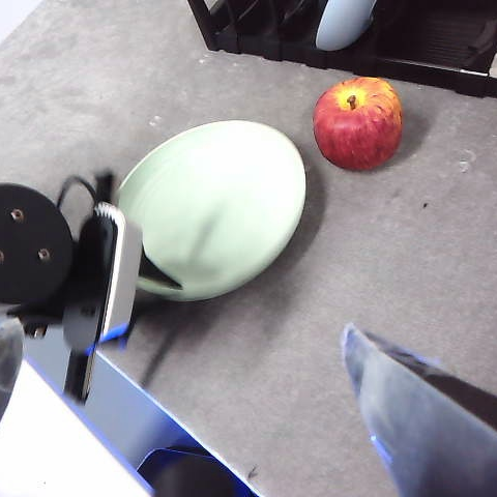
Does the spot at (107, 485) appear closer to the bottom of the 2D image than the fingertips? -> Yes.
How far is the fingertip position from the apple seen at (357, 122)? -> About 30 cm.
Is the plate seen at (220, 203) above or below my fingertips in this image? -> Above.
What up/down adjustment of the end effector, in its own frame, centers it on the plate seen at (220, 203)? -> Down: 5 cm.
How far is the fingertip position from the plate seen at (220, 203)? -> About 34 cm.
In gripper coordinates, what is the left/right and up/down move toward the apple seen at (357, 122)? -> Right: 14 cm, up: 3 cm.
